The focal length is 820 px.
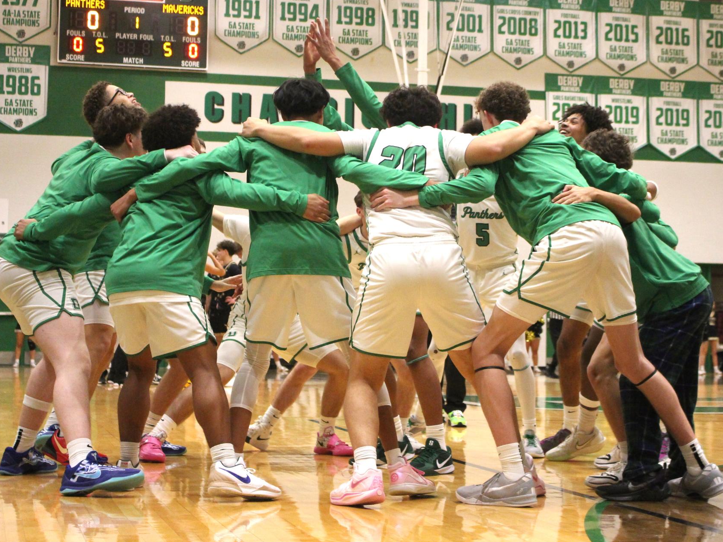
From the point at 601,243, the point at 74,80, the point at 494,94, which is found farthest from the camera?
the point at 74,80

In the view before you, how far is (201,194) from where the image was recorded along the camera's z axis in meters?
3.86

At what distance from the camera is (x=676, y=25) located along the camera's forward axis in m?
18.0

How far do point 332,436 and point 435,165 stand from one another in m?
2.15

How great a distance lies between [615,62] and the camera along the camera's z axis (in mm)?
17853

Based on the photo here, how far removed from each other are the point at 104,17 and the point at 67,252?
12119 millimetres

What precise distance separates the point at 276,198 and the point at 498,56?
14.8 metres

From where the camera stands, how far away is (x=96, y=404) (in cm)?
828

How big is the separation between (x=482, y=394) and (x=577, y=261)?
71 centimetres

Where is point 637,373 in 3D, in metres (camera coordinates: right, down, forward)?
(1.25, 0.46, 3.70)

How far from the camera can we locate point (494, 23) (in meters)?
17.3

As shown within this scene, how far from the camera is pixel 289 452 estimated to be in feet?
17.3

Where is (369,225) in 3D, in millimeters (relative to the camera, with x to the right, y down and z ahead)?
(38, -206, 3750)

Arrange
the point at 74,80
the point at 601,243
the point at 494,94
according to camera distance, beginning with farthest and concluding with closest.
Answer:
the point at 74,80 → the point at 494,94 → the point at 601,243

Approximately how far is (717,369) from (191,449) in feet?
48.4

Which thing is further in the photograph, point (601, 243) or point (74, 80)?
point (74, 80)

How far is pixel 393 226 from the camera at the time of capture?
3637 millimetres

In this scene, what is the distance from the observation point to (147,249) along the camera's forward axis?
3.70m

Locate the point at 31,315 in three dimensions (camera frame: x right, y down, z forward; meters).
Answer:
(-1.59, 0.21, 3.95)

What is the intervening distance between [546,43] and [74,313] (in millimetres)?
15438

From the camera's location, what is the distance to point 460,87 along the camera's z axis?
686 inches

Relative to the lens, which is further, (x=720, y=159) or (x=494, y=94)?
(x=720, y=159)

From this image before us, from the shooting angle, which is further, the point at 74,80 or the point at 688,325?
the point at 74,80
